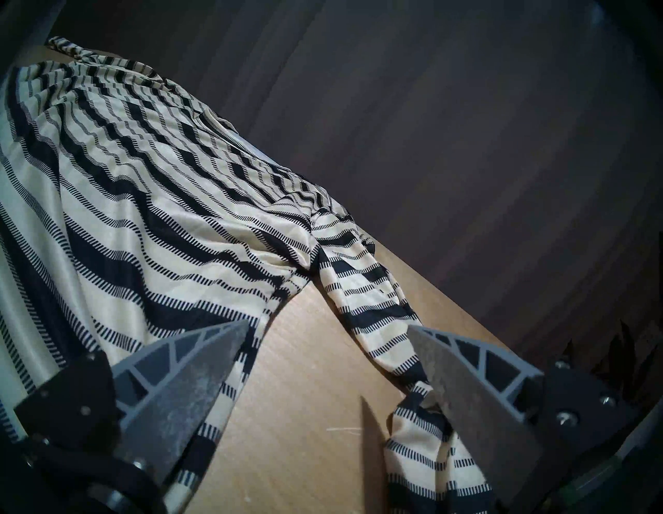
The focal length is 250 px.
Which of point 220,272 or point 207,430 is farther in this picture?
point 220,272

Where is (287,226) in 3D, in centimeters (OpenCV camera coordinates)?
(-3.5, -2.5, 21.5)

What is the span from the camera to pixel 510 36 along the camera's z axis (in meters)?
0.659

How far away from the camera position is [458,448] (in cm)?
12.8

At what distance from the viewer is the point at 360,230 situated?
354mm

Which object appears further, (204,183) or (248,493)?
(204,183)

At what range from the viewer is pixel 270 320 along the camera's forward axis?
15.2cm

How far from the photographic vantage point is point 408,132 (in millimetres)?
877

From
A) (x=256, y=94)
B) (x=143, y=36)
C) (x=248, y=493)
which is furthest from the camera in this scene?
(x=143, y=36)

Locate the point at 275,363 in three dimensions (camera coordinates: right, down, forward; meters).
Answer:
(-0.028, 0.057, 0.130)

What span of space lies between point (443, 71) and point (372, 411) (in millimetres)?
1044

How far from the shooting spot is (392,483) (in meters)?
0.105

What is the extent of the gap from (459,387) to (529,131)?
102.2 centimetres

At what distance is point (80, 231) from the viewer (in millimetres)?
114

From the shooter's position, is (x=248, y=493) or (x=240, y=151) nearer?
(x=248, y=493)

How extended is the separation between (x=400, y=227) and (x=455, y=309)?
64.6 cm

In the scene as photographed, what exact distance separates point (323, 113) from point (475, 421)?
1070 mm

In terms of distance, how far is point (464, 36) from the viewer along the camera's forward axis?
0.717 meters

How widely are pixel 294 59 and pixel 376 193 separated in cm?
63.4

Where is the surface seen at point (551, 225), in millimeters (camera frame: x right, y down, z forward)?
(783, -107, 771)

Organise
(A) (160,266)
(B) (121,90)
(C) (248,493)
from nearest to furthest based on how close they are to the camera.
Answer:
(C) (248,493), (A) (160,266), (B) (121,90)

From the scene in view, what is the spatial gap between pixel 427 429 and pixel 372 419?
1.27 inches

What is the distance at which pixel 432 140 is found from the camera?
2.808ft
